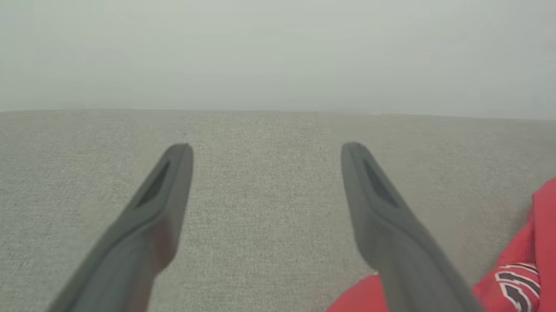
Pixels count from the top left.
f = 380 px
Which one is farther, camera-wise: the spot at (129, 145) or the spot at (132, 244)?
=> The spot at (129, 145)
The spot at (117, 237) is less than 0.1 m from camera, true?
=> Yes
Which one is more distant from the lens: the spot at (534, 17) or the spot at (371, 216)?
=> The spot at (534, 17)
